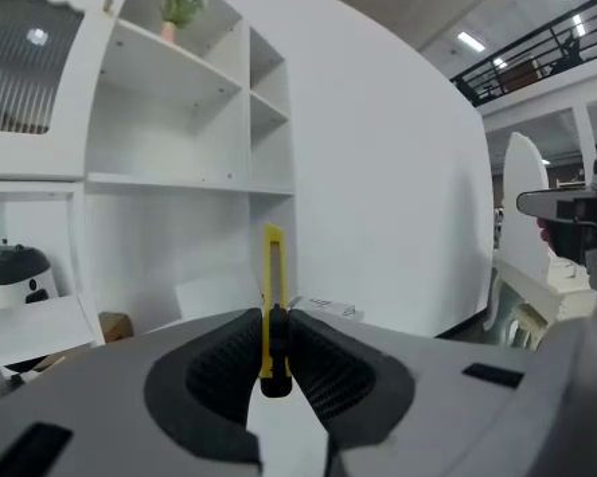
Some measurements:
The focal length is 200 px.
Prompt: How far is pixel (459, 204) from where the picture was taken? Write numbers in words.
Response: One hundred forty-two centimetres

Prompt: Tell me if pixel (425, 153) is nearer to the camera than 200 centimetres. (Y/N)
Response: Y

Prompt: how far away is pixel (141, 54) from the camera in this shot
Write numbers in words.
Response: Twenty-five centimetres

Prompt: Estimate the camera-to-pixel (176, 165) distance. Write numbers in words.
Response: Fifty-five centimetres

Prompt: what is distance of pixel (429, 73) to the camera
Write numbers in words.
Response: One hundred twenty-four centimetres

